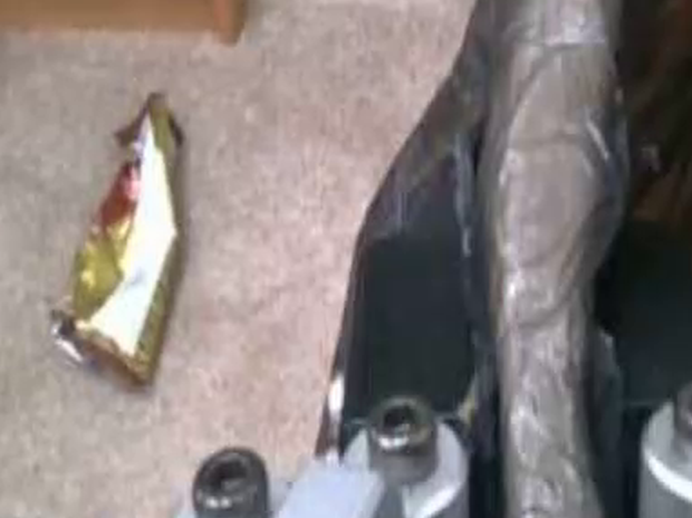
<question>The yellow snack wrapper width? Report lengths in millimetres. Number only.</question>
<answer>70</answer>
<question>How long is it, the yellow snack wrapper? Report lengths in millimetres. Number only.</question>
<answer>178</answer>
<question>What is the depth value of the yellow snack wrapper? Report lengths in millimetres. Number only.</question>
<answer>651</answer>
